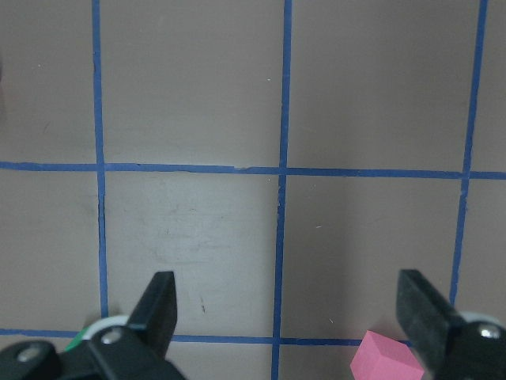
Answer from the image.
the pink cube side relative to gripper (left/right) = right
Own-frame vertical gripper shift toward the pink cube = down
